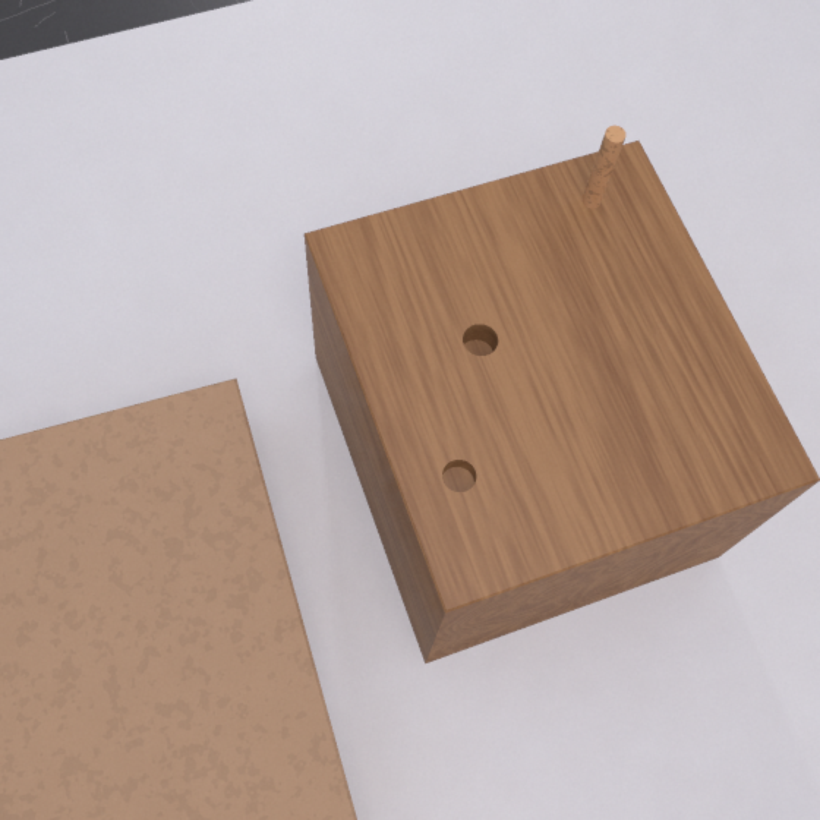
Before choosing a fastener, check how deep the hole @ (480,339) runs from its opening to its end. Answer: Approx. 0.9 cm.
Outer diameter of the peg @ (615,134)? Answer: Approx. 0.5 cm.
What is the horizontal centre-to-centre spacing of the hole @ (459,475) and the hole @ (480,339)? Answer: Approx. 3.7 cm.
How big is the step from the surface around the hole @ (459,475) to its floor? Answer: Approx. 0.5 cm.
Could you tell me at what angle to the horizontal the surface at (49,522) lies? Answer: Approx. 0 degrees.
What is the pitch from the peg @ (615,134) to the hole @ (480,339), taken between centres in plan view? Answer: Approx. 5.3 cm.
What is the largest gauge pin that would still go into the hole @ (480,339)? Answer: Approx. 0.9 cm.
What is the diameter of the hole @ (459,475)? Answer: Approx. 0.8 cm.
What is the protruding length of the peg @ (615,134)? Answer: Approx. 2.8 cm.
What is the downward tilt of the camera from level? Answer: Approx. 67 degrees.
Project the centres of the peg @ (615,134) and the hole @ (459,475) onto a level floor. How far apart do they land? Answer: Approx. 8.7 cm.
